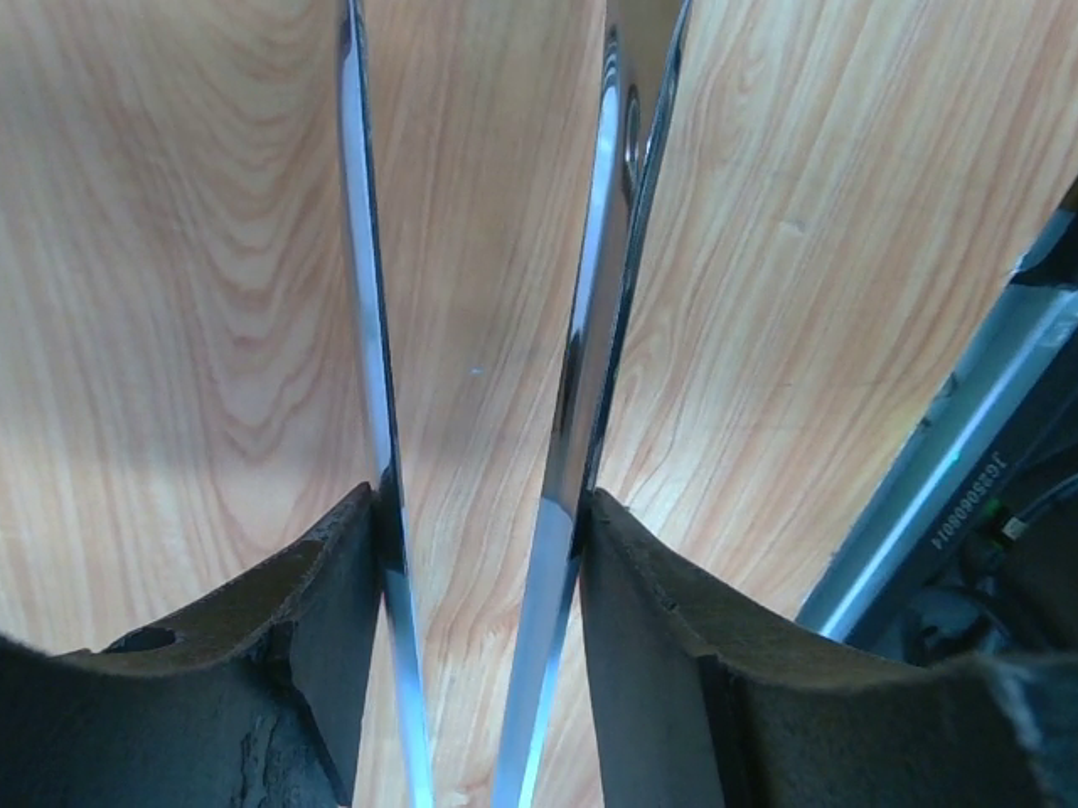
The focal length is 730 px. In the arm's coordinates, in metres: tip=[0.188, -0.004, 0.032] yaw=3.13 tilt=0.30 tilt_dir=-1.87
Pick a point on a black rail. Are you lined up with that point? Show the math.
Black rail: at (1077, 388)
Going straight down, the gripper lands at: (473, 420)
Error right in the picture ~ 0.154 m
Error up in the picture ~ 0.002 m
Picture right, in the arm's axes = (cos(yaw), sin(yaw)) = (cos(3.13), sin(3.13)) = (-1.000, 0.012)
Picture up, in the arm's axes = (-sin(yaw), cos(yaw)) = (-0.012, -1.000)
Move = error right * picture right + error up * picture up = 0.154 * (-1.000, 0.012) + 0.002 * (-0.012, -1.000) = (-0.154, 0.000) m
New position = tip + move = (0.188, -0.004) + (-0.154, 0.000) = (0.034, -0.004) m
Distance to move = sqrt((-0.154)**2 + 0.000**2) = 0.154 m
Lined up (within 0.02 m)? 0.154 >= 0.02, so no
